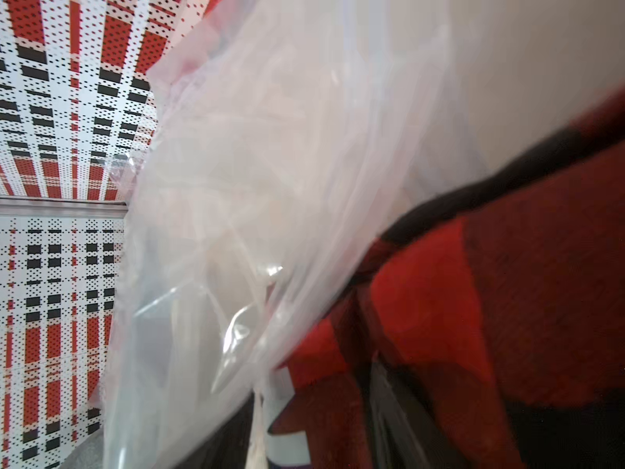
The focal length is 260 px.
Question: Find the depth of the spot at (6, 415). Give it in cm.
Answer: Maybe 52.8 cm.

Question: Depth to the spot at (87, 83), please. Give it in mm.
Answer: Close to 324 mm.

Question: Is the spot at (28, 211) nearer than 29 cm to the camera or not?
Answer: No.

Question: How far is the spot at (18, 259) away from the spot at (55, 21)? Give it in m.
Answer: 0.578 m or so.

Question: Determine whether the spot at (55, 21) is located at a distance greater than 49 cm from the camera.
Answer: No.

